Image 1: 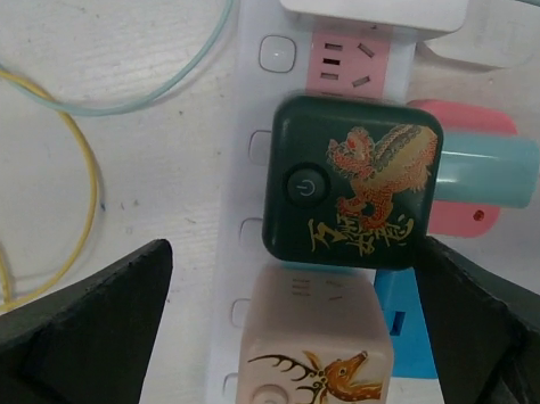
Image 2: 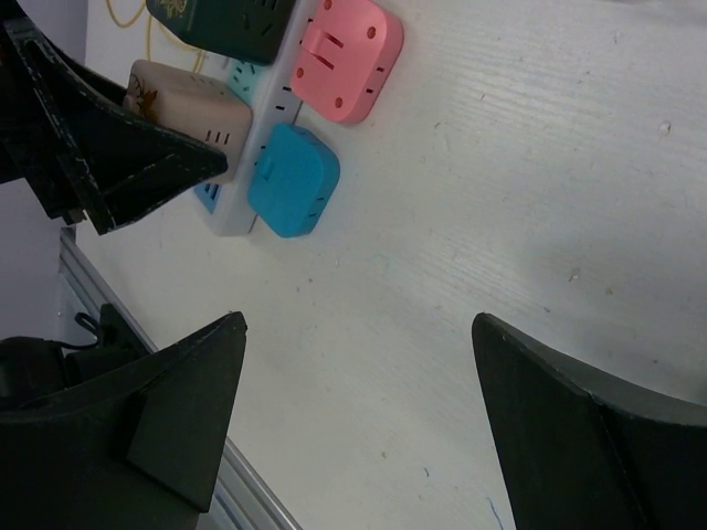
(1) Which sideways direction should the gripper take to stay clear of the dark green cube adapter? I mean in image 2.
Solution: right
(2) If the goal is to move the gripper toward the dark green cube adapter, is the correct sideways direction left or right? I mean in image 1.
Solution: right
